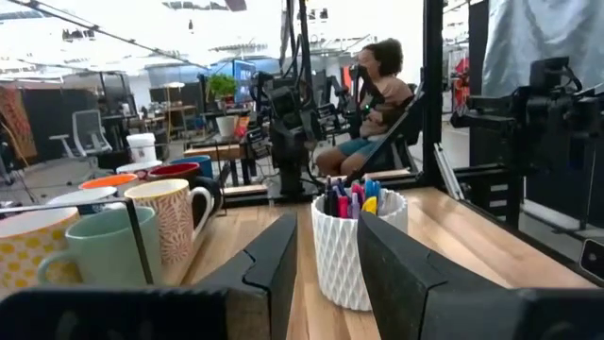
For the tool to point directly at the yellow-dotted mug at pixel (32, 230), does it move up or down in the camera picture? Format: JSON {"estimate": "down"}
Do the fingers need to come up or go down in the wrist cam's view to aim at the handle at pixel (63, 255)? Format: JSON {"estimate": "down"}
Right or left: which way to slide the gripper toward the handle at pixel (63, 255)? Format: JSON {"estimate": "left"}
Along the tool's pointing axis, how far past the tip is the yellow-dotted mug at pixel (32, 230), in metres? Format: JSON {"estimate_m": 0.172}
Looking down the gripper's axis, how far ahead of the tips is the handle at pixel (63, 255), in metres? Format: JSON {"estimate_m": 0.162}
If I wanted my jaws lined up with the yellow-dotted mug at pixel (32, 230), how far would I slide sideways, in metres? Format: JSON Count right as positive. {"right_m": -0.287}
